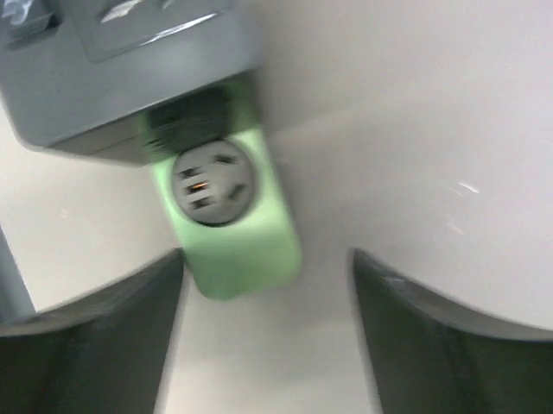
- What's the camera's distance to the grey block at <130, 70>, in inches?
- Approx. 2.9 inches.
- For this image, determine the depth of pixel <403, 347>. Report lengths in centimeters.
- Approx. 8.9 centimeters.
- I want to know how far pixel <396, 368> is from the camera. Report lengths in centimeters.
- Approx. 9.4 centimeters.
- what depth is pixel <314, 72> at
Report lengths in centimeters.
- Approx. 16.3 centimeters.
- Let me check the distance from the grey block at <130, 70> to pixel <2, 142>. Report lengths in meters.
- Approx. 0.137 meters.
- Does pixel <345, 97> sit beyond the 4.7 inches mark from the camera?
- Yes.
